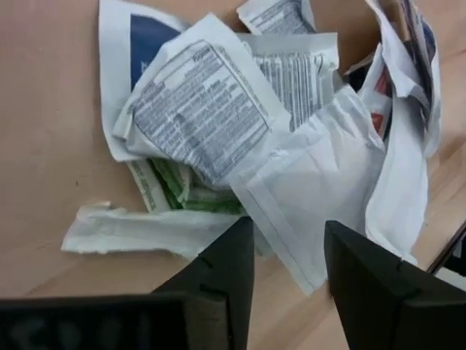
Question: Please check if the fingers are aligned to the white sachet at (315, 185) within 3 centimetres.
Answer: yes

